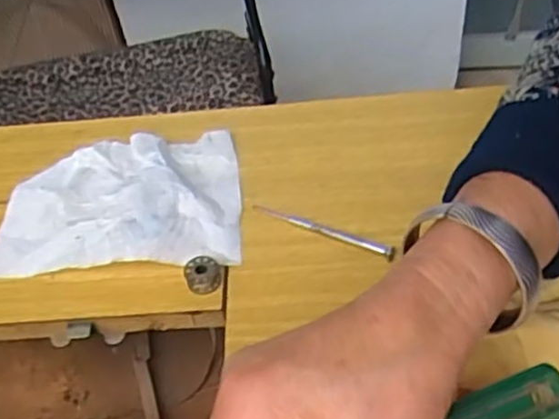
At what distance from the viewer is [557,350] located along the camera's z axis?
0.336 m

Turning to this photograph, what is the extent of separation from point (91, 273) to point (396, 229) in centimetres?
18.9

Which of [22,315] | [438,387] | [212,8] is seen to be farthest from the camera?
[212,8]

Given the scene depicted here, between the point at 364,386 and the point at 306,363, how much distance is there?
0.070 ft

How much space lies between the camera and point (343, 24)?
132.0cm

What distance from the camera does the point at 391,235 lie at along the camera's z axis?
441 mm

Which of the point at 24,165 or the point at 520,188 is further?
the point at 24,165

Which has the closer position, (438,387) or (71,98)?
(438,387)

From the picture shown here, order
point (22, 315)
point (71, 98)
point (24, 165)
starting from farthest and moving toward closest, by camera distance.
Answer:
point (71, 98) > point (24, 165) > point (22, 315)

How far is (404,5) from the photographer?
1.369 m

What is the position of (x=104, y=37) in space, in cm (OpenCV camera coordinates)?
(-36.2, -35.5, 152.1)

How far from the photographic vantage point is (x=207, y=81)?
1.031m

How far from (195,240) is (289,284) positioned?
0.066m

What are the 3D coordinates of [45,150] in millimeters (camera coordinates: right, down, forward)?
(-166, -42, 525)

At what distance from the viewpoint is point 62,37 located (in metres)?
1.521

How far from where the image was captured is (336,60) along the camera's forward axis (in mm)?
1347

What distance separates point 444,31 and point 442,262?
1.225 metres

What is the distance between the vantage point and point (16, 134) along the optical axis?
0.537 m

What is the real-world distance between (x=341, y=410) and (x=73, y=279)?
0.825ft

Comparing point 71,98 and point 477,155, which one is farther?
point 71,98

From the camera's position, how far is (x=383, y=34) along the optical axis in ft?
4.479

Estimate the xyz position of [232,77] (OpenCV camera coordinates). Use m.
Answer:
(-0.065, -0.183, 1.010)

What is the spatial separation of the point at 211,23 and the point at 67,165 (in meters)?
0.898
